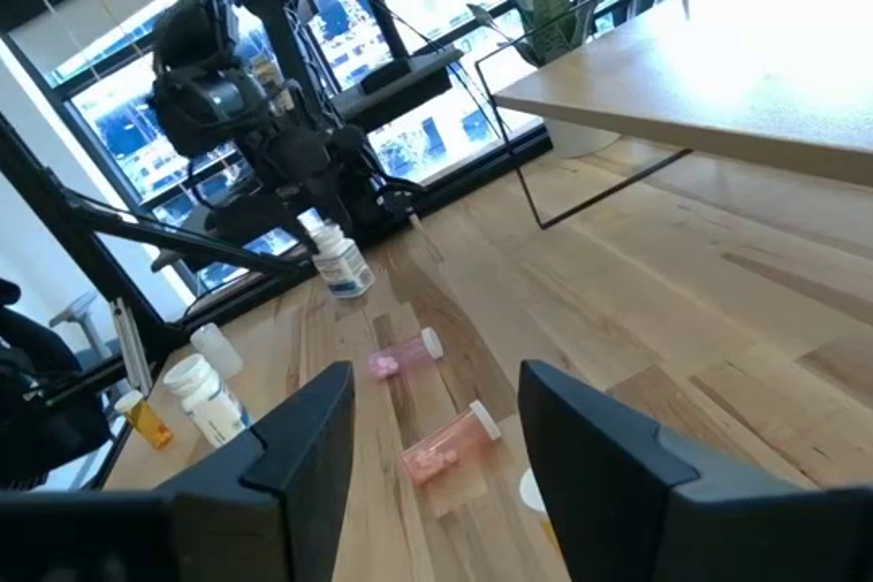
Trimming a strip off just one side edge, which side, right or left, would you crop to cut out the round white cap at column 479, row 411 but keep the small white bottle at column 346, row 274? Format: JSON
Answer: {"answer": "right"}
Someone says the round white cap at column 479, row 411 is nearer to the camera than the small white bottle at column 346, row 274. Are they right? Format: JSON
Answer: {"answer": "yes"}
